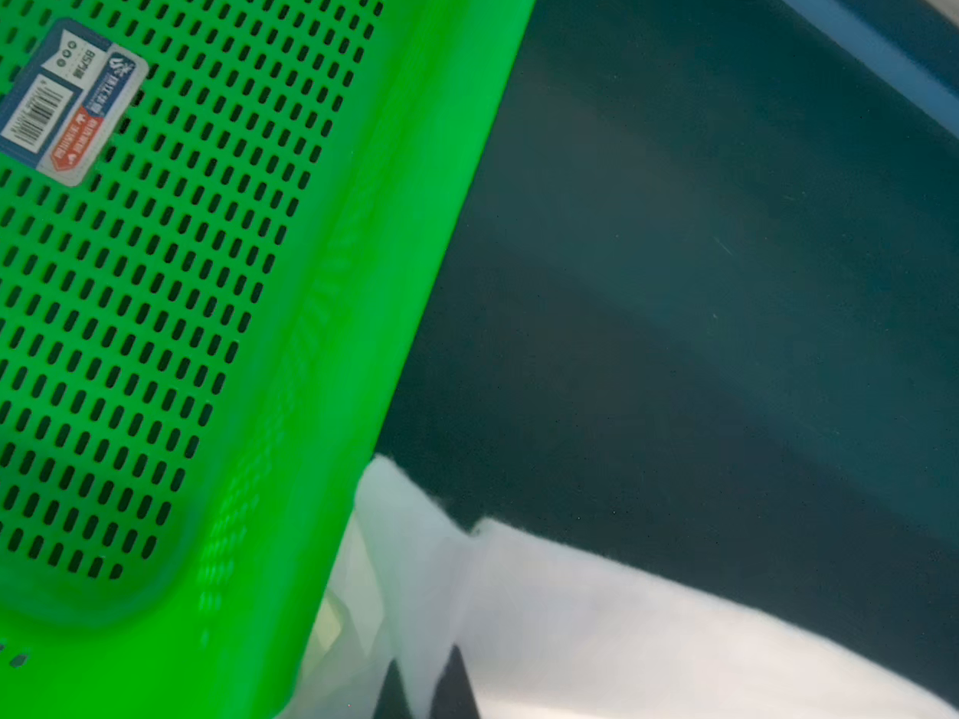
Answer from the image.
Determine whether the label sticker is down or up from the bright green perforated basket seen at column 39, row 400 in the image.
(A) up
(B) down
(A) up
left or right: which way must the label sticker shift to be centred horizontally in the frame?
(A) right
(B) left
(A) right
